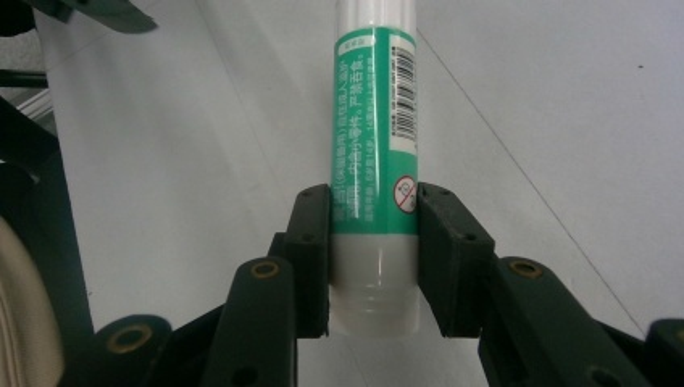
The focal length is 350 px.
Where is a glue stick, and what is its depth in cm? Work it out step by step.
Location: (373, 184)
Opposite edges: (333, 168), (417, 168)
Size in pixels = 417 - 333 = 84 px
Real size ≈ 2.0 cm
Depth = focal length * real size / size in pixels = 350 * 2.0 / 84 = 8.3 cm
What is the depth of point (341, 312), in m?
0.080
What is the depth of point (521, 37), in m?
0.150
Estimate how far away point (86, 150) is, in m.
0.193
